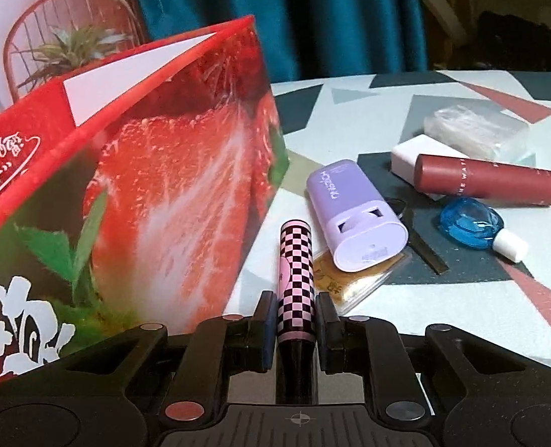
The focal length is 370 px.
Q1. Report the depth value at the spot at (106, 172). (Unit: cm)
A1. 12.7 centimeters

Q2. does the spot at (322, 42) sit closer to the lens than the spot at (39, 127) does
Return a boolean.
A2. false

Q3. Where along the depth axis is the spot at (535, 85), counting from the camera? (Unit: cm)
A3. 35.5 centimeters

